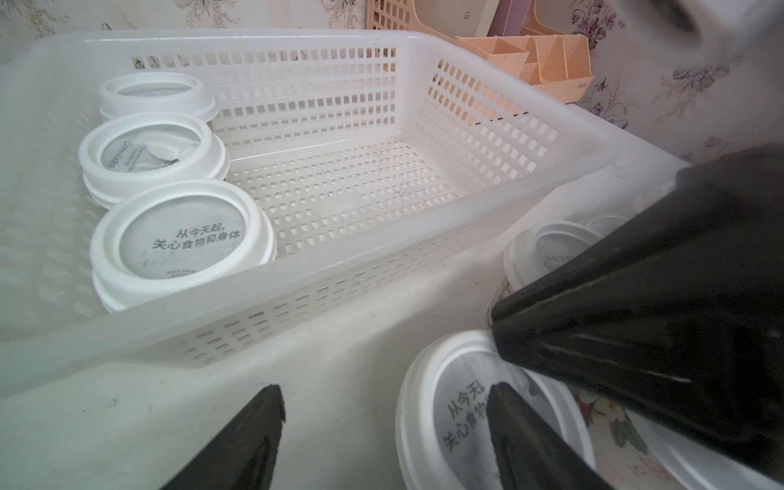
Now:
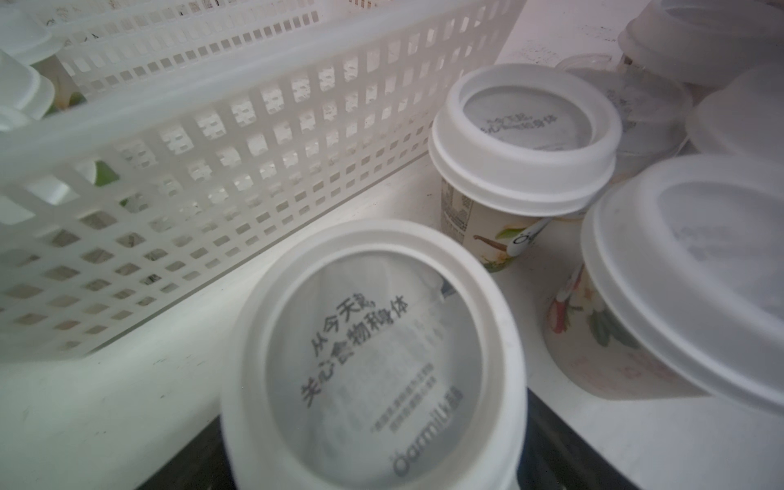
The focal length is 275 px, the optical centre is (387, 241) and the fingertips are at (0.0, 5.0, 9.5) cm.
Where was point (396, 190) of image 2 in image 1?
[450, 273]
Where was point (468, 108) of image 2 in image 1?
[536, 243]
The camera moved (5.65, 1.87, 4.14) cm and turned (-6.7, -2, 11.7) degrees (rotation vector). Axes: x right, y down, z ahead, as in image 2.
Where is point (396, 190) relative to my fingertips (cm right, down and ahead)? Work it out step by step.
Same point in image 1: (450, 273)
Lens distortion: small
Without the rotation = (450, 273) rotated by (6.7, 2, -11.7) degrees = (462, 227)
Shift in x = 462 − 396 = 66 px
Pixels from centre = 462 − 387 = 75 px
Depth = (focal length × move right − pixels from centre × move ahead) ÷ shift = (275 × 5.65 − 75 × 4.14) ÷ 66 = (1553.75 − 310.5) ÷ 66 = 1243.25 ÷ 66 = 18.8 cm
Right of the camera ≈ 0.7 cm
Down from the camera ≈ -3.3 cm
From the fingertips = (right, down, depth) − fingertips = (0.7, -3.3, 18.8) − (0.0, 5.0, 9.5) = (0.7, -8.3, 9.3) cm
Would the fingertips close on that exact spot? no
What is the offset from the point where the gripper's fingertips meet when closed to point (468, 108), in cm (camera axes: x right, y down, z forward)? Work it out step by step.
Same point in image 1: (536, 243)
Lens distortion: small
Without the rotation = (536, 243) rotated by (6.7, 2, -11.7) degrees = (544, 178)
Shift in x = 544 − 468 = 76 px
Pixels from centre = 544 − 387 = 157 px
Depth = (focal length × move right − pixels from centre × move ahead) ÷ shift = (275 × 5.65 − 157 × 4.14) ÷ 76 = (1553.75 − 649.98) ÷ 76 = 903.77 ÷ 76 = 11.9 cm
Right of the camera ≈ 3.5 cm
Down from the camera ≈ -5.3 cm
From the fingertips = (right, down, depth) − fingertips = (3.5, -5.3, 11.9) − (0.0, 5.0, 9.5) = (3.5, -10.3, 2.4) cm
Would the fingertips close on that exact spot? no
